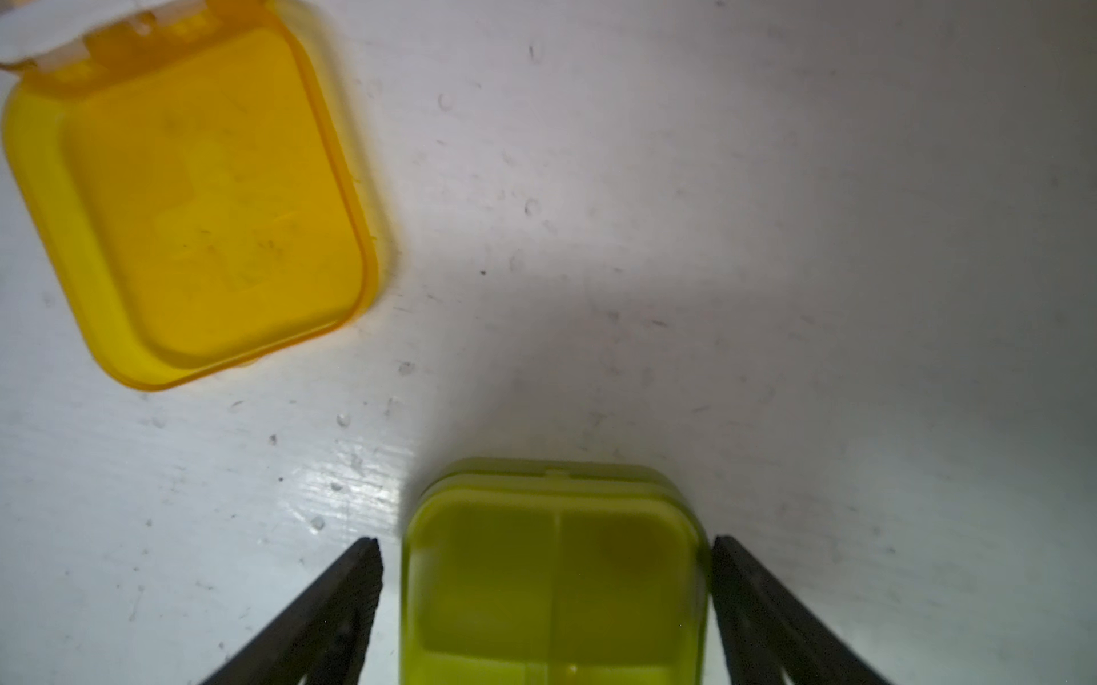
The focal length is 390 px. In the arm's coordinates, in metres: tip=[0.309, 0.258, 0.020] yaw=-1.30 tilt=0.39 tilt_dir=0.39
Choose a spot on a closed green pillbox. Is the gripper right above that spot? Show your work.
Closed green pillbox: pixel (555, 581)
Going straight down, the gripper lands at: (547, 557)
Gap right in the image ≈ 0.001 m
Gap up in the image ≈ 0.002 m
Image right, in the arm's axes = (cos(yaw), sin(yaw)) = (cos(-1.30), sin(-1.30)) = (0.267, -0.964)
Image up, in the arm's axes = (-sin(yaw), cos(yaw)) = (0.964, 0.267)
Move = gap right · image right + gap up · image up = 0.001 · (0.267, -0.964) + 0.002 · (0.964, 0.267) = (0.002, 0.000) m
New position = tip + move = (0.309, 0.258) + (0.002, 0.000) = (0.311, 0.258) m
Distance to move = √(0.002² + 0.000²) = 0.002 m
Lined up (within 0.02 m)? 0.002 < 0.02, so yes
